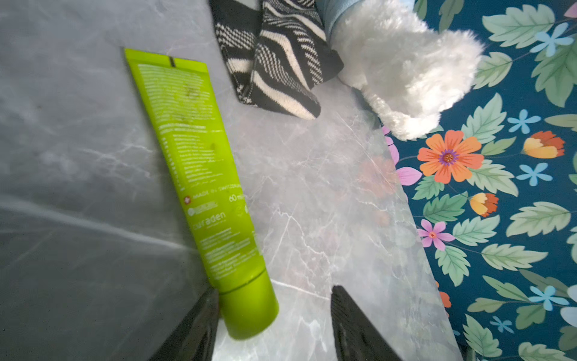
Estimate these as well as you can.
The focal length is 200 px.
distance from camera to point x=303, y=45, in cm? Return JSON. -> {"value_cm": 18.9}
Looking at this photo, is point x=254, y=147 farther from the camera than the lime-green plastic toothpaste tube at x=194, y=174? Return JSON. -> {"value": true}
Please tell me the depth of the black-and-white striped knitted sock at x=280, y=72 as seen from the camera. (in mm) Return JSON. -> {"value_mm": 175}
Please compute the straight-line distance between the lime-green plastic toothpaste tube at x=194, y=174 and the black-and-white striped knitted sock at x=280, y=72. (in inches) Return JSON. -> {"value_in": 4.8}
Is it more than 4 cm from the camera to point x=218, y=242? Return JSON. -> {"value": true}
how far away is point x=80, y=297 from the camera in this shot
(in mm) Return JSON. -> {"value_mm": 79}
